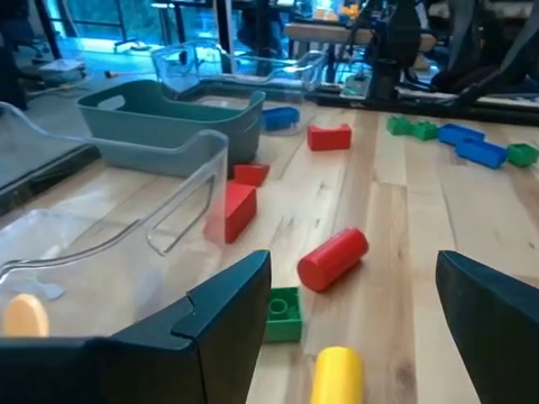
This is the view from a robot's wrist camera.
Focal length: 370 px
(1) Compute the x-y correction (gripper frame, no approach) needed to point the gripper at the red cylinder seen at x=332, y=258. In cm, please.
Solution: Left 0.2 centimeters and down 8.0 centimeters.
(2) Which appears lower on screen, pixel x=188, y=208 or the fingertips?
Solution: The fingertips.
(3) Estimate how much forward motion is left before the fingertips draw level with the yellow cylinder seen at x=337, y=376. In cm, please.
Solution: 5.4 centimeters.
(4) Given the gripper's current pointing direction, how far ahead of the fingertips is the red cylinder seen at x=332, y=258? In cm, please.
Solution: 15.6 centimeters.
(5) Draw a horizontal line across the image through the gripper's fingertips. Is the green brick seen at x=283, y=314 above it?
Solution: No.
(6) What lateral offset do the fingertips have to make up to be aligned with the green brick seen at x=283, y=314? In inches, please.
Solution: Left 1.4 inches.
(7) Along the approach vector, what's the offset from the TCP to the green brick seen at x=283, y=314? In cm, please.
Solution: 10.6 centimeters.
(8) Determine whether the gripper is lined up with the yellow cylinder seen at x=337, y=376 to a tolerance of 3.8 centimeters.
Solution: No.
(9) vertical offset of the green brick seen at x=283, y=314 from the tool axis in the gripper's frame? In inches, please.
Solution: Down 3.7 inches.
